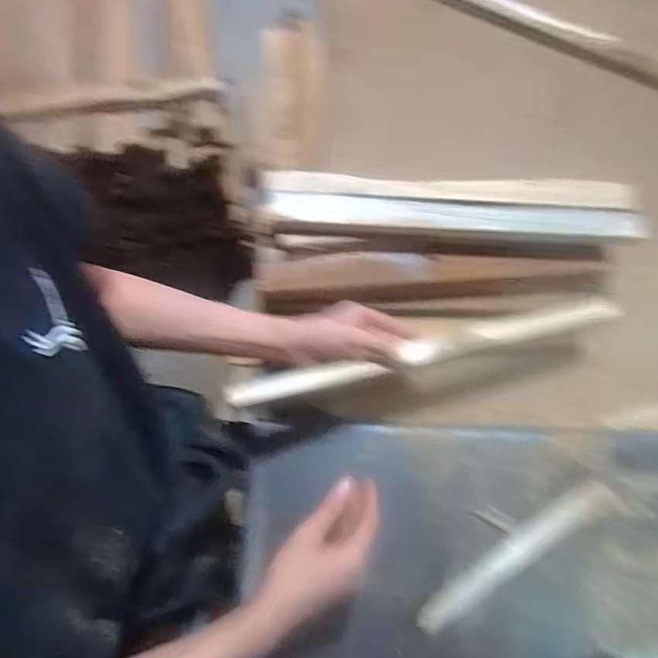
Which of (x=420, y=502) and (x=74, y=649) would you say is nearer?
(x=74, y=649)

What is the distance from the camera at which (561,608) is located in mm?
576

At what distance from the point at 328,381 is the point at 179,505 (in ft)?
0.635

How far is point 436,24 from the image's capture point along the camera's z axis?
877 millimetres

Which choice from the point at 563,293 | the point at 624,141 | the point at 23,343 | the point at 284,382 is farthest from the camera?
the point at 624,141

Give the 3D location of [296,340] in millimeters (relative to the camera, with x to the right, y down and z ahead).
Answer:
(-35, 12, 517)

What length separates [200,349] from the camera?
0.508 metres

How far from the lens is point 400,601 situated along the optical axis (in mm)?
574

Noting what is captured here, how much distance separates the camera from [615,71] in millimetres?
853

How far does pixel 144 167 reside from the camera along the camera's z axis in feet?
2.878

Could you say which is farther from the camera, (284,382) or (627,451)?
(627,451)

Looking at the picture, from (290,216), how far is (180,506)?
35.9cm

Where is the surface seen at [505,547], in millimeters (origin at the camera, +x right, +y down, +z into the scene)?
(215, 266, 598)

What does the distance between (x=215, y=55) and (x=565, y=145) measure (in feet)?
2.245

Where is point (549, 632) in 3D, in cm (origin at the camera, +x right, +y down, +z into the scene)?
(25.4, 35.1, 56.7)

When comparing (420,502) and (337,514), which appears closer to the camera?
(337,514)

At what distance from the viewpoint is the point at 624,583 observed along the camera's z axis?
0.589 meters

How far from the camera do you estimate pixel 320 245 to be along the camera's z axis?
2.080 feet

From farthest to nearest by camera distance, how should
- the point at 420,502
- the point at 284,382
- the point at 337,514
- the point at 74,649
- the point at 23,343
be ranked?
1. the point at 420,502
2. the point at 284,382
3. the point at 337,514
4. the point at 74,649
5. the point at 23,343

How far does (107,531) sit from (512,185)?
591 millimetres

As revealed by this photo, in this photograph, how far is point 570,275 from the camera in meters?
0.662

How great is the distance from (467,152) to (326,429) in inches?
26.59

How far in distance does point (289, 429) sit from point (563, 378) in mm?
385
